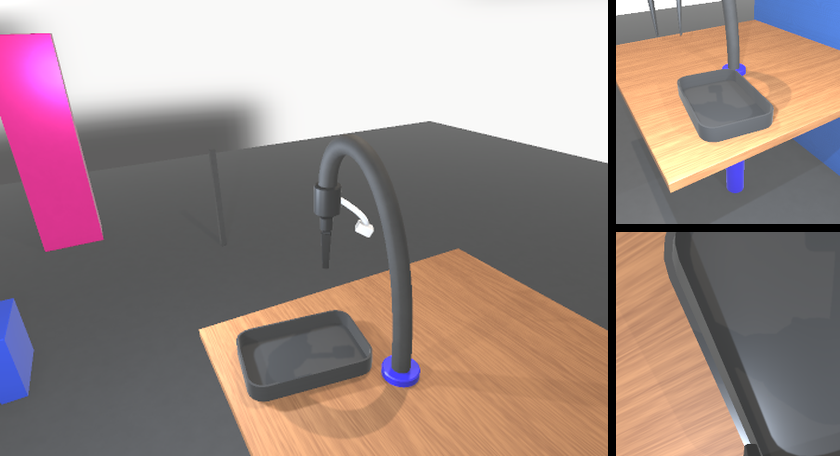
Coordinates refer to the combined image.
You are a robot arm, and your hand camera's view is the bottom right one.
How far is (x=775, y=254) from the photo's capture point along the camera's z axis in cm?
29.5

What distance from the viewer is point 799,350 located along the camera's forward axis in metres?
0.33

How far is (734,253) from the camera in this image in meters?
0.29

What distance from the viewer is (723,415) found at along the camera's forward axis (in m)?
0.36

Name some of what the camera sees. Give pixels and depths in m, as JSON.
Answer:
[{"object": "tray", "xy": [817, 327], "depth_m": 0.326}]

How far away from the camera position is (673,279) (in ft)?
0.84

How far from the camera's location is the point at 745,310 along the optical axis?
1.030 ft

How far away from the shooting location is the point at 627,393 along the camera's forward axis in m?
0.34

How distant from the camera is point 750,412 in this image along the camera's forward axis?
1.183 feet
